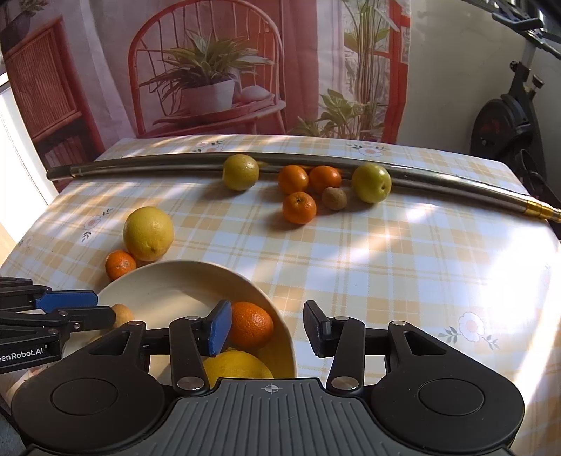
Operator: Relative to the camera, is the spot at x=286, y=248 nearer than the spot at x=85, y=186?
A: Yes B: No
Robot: A
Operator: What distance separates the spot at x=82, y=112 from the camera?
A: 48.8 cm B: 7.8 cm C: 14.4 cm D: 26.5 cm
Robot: A
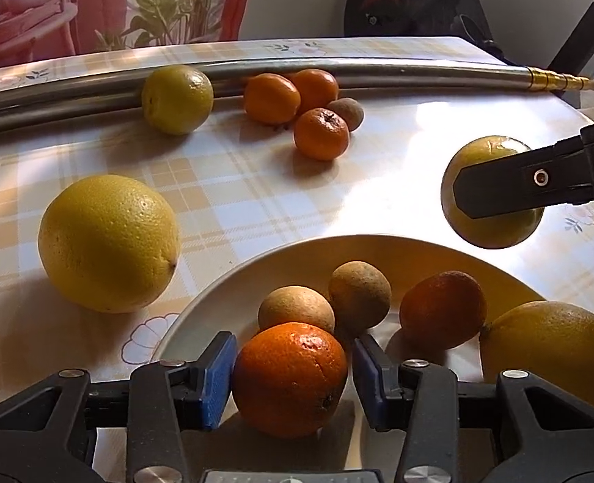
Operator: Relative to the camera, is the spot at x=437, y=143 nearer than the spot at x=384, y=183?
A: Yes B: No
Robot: B
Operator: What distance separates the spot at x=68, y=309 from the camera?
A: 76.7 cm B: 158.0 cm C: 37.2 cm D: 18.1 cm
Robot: D
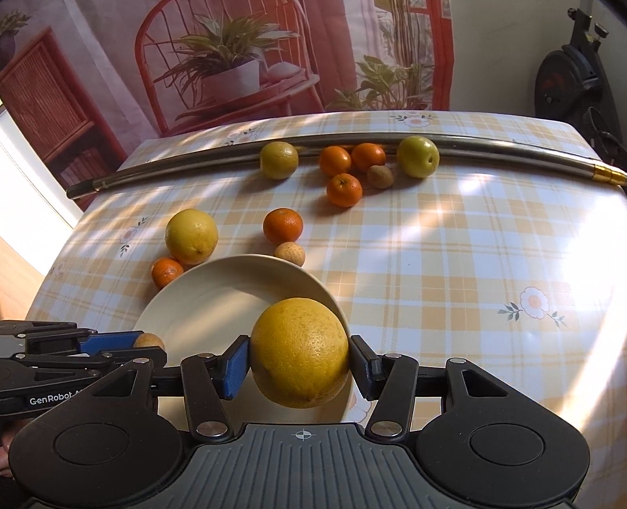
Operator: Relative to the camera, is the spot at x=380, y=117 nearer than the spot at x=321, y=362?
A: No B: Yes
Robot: A
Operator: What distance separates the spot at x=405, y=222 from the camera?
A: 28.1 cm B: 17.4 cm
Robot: A
